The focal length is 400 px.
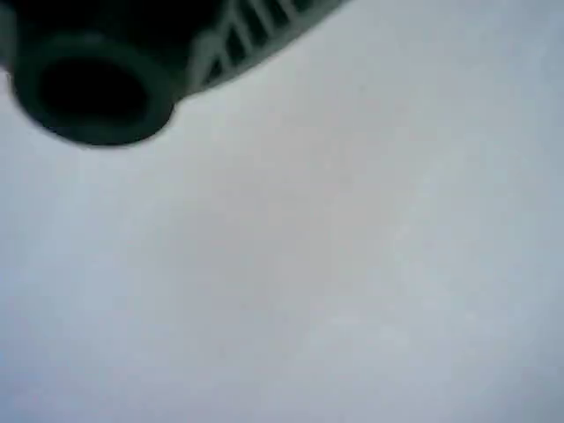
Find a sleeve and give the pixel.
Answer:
[92, 92]

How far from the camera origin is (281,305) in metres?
0.261
